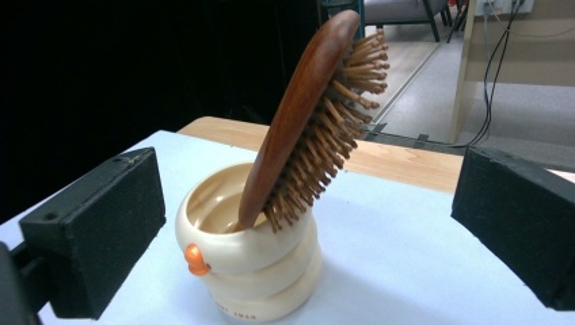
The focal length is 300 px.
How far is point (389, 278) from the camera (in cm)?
24.7
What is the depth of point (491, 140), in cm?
143.4
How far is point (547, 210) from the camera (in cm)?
6.5
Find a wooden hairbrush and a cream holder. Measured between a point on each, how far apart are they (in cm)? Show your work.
Wooden hairbrush: pixel (313, 132), depth ≈ 13.6 cm
Cream holder: pixel (256, 266), depth ≈ 19.5 cm
Gap across the image ≈ 8.9 cm
Depth gap = 19.5 − 13.6 = 5.9 cm
Straight-line distance = √(gap across the image² + depth gap²) = √(8.9² + 5.9²) = 10.7 cm
